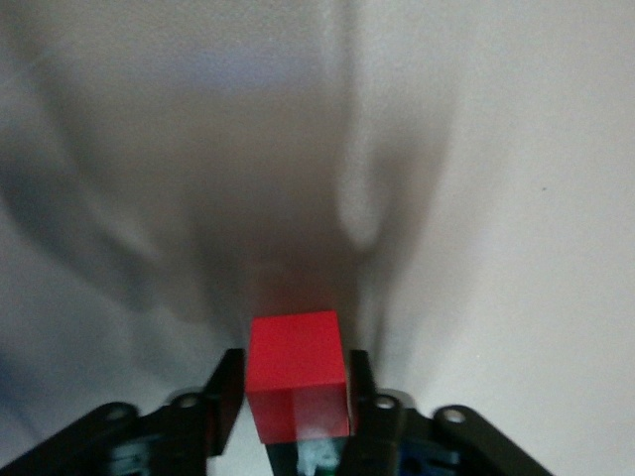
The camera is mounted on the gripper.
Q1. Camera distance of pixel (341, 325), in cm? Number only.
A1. 16.0

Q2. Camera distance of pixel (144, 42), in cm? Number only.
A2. 10.1

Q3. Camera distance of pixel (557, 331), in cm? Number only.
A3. 17.2

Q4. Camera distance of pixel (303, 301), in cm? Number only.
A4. 15.2

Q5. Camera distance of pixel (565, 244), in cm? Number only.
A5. 14.6

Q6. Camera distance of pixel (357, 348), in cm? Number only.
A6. 16.8

